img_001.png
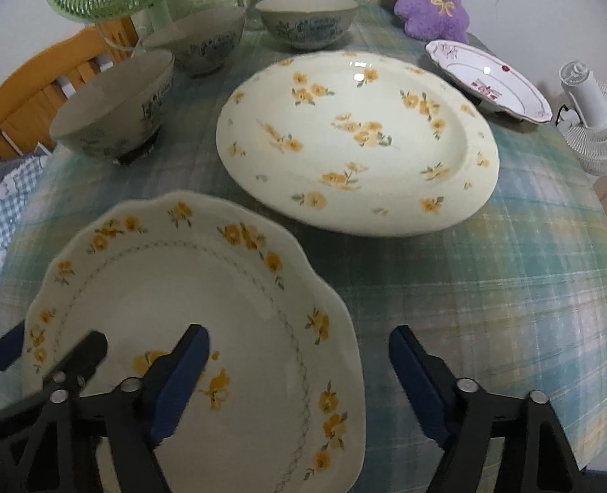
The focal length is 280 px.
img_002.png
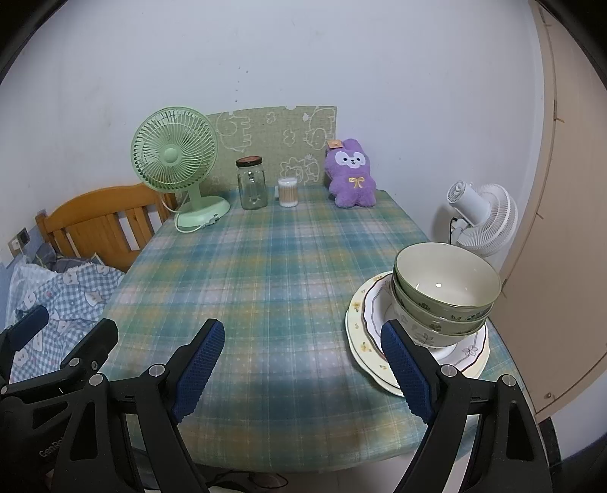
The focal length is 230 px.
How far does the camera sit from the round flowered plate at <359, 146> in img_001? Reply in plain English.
About 19.2 cm from the camera.
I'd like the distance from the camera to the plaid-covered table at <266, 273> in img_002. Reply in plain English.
The depth is 41.7 cm.
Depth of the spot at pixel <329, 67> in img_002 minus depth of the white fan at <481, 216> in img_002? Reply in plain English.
-9.7 cm, approximately.
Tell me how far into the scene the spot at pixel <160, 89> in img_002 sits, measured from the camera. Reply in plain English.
Depth: 48.6 cm.
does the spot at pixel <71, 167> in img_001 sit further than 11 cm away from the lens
yes
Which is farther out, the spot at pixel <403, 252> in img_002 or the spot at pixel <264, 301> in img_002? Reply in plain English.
The more distant is the spot at pixel <264, 301> in img_002.
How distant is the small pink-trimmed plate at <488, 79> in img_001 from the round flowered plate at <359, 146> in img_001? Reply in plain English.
About 26.9 cm, straight-line.
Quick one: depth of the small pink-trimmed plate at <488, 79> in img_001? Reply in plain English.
It's 25.8 cm away.
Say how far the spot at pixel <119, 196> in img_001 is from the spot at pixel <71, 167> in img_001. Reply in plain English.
approx 12.1 cm
